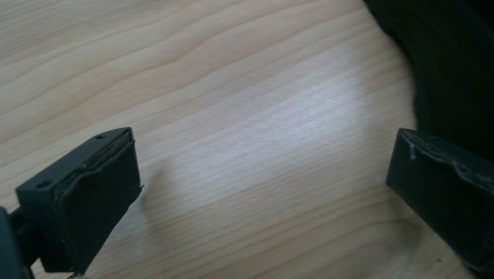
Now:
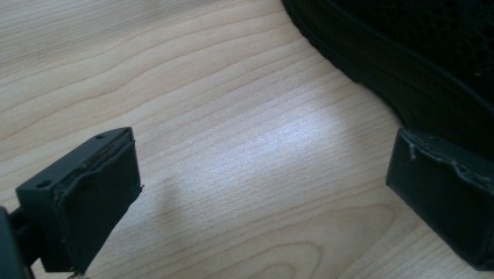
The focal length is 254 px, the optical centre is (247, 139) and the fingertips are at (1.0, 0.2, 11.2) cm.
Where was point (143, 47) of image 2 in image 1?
[202, 13]
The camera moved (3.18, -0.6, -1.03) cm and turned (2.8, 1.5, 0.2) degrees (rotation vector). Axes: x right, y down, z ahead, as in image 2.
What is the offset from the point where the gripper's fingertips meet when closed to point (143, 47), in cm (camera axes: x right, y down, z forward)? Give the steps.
Match in image 1: (202, 13)
Lens distortion: small
Without the rotation = (202, 13) rotated by (-2.8, -1.5, -0.2) degrees = (196, 28)
Disparity in x = 196 - 143 = 53 px
Pixels from centre = 196 - 247 = -51 px
Depth = (focal length * move right - pixels from centre * move ahead) / disparity = (254 * 3.18 - (-51) * (-1.03)) / 53 = (807.72 - 52.53) / 53 = 755.19 / 53 = 14.2 cm
Right of the camera = (x - centre x) * depth / focal length = (143 - 247) * 14.2 / 254 = -5.8 cm
Down from the camera = (y - centre y) * depth / focal length = (47 - 139) * 14.2 / 254 = -5.1 cm
From the fingertips = (right, down, depth) - fingertips = (-5.8, -5.1, 14.2) - (1.0, 0.2, 11.2) = (-6.8, -5.3, 3.0) cm
Between the fingers? no
